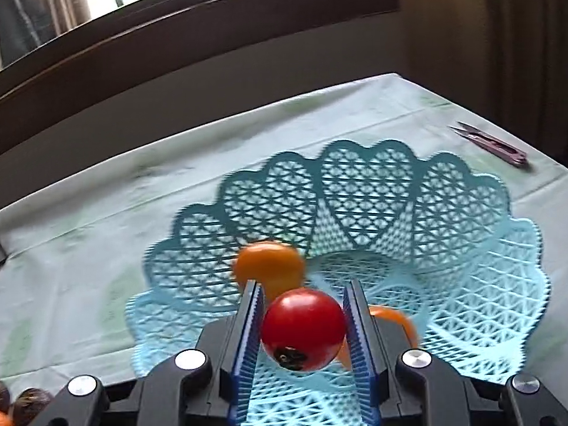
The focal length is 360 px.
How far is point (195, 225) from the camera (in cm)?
23.3
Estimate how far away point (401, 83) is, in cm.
48.2
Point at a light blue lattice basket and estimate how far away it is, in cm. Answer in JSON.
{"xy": [429, 236], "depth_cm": 22.3}
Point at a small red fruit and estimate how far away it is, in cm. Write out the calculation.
Position in the image: (305, 324)
Opposite edges: (265, 312), (339, 347)
Span in pixels = sqrt((339 - 265)^2 + (347 - 312)^2) = 82 px
Real span: about 2.5 cm
Distance = focal length * real span / span in pixels = 360 * 2.5 / 82 = 11.0 cm
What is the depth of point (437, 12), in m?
0.698
